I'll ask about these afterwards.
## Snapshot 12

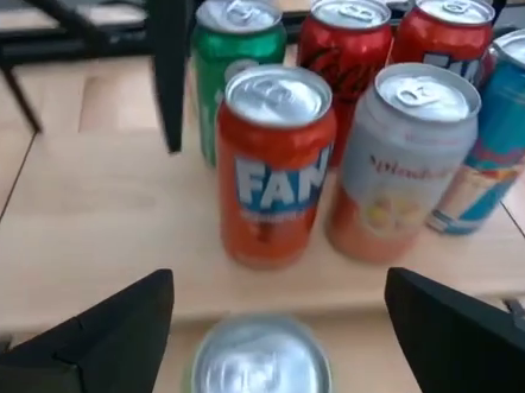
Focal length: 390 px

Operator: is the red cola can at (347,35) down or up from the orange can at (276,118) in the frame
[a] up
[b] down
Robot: a
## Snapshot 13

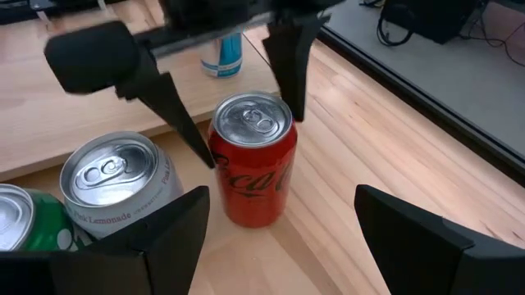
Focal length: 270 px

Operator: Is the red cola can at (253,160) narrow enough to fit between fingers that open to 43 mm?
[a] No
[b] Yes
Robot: a
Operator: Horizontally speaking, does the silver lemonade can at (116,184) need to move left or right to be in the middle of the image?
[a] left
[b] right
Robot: b
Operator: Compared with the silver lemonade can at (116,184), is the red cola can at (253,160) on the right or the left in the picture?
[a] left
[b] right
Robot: b
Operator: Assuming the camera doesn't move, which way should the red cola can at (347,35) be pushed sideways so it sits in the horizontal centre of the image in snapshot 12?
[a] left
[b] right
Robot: a
